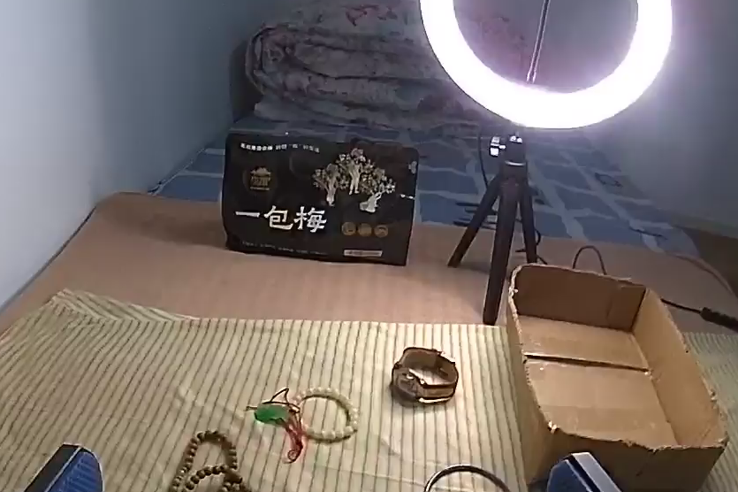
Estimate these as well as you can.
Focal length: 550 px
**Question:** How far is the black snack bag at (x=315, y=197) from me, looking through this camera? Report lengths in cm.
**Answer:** Maybe 63.8 centimetres.

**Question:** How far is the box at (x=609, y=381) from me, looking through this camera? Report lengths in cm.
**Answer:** Maybe 47.3 centimetres.

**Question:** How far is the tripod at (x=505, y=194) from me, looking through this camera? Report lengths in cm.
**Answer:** Maybe 55.4 centimetres.

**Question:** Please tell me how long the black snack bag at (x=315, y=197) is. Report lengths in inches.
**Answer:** close to 9.0 inches

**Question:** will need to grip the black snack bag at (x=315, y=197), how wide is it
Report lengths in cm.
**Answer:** Close to 14.4 centimetres.

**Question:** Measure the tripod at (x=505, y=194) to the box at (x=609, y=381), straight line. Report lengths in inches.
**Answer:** It comes to 8.8 inches.

